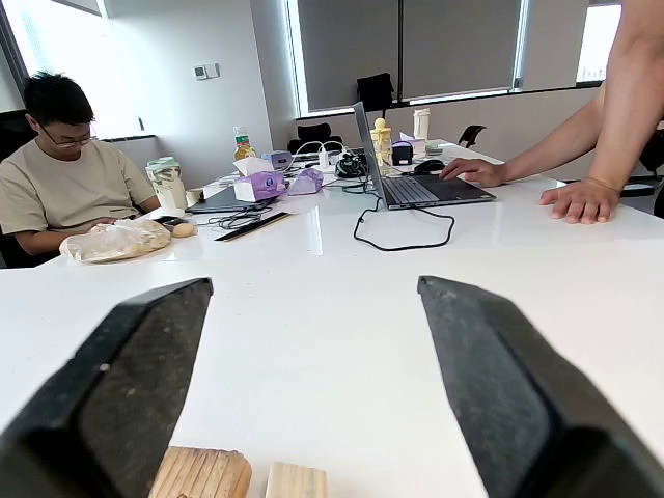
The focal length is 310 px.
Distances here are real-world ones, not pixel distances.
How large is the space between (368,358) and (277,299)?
16.5 centimetres

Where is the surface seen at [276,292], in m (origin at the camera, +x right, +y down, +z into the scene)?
(-0.063, 0.035, 0.438)

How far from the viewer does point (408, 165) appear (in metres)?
1.200

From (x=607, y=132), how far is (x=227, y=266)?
0.723m

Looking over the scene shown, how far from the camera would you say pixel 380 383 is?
27.0cm

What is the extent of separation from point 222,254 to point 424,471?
0.492 m

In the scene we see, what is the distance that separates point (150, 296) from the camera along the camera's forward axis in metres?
0.078

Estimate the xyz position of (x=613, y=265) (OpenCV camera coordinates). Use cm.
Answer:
(36.7, -0.3, 39.5)

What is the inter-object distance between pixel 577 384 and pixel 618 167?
28.88 inches

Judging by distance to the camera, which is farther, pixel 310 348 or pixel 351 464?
pixel 310 348

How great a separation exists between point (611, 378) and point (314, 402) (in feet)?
0.773

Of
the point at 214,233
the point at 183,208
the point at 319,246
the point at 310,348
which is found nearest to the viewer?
the point at 310,348

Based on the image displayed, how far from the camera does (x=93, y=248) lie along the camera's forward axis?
614 mm

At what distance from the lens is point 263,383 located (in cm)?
28.6

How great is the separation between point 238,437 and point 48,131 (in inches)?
48.05

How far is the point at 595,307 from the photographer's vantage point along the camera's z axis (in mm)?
326

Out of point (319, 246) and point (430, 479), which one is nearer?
point (430, 479)

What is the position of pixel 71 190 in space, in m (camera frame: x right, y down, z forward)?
(-0.873, -0.269, 1.099)

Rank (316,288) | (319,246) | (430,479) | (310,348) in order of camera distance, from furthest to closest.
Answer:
1. (319,246)
2. (316,288)
3. (310,348)
4. (430,479)

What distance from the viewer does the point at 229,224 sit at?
76.2cm

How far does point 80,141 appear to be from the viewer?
1.033 meters

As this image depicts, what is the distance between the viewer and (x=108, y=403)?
0.058 m

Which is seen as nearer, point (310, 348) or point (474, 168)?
point (310, 348)
